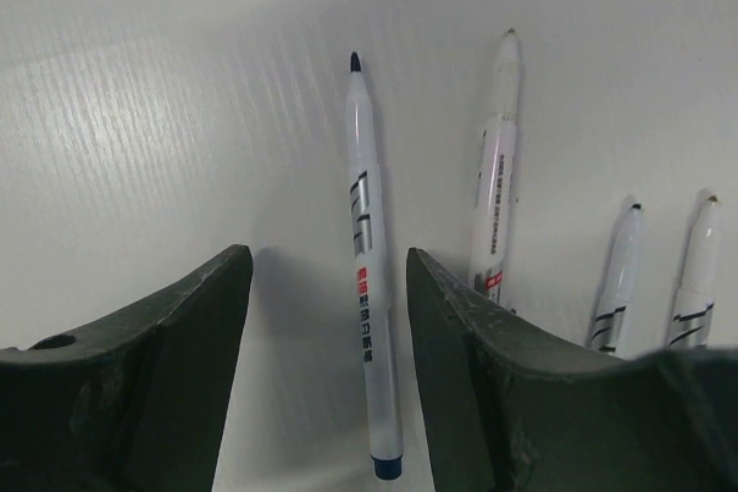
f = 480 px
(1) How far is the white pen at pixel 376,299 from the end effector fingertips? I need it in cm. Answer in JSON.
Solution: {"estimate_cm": 1.5}
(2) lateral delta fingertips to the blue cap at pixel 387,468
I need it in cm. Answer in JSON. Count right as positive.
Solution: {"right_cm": 1.2}
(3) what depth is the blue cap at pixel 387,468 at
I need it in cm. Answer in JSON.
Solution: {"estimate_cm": 15.1}
